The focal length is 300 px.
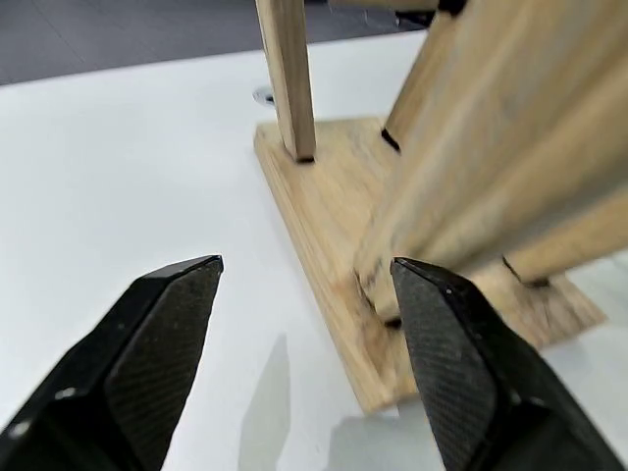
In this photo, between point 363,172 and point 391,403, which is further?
point 363,172

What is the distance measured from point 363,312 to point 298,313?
0.040m

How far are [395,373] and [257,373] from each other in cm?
6.8

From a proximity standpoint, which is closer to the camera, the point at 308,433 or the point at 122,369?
the point at 122,369

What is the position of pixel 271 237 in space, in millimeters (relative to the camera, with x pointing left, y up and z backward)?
(32, 10, -214)

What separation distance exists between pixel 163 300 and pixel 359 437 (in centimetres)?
11.8

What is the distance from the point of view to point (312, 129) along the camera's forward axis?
0.646ft

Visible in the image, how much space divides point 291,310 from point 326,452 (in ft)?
0.234

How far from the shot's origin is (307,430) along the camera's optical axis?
13.7 cm

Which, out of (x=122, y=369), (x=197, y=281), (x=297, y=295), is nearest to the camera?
(x=122, y=369)

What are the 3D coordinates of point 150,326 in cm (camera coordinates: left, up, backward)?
(3.3, -1.5, -6.0)

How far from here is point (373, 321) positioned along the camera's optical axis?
0.501 ft

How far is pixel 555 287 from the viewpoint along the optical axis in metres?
0.174

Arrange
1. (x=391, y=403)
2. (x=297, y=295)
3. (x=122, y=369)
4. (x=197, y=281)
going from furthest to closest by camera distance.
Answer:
(x=297, y=295) → (x=391, y=403) → (x=197, y=281) → (x=122, y=369)

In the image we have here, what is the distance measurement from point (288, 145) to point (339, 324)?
0.433 ft

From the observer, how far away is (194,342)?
0.081 metres

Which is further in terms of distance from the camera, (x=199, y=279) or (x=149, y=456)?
(x=199, y=279)

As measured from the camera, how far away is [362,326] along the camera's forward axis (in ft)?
0.494

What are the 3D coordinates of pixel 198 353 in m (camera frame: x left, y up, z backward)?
(0.034, -0.029, -0.086)

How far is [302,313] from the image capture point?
17.4cm

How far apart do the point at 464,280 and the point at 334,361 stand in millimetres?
105

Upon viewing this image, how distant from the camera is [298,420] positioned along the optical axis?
13.9cm

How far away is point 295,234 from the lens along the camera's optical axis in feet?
0.632
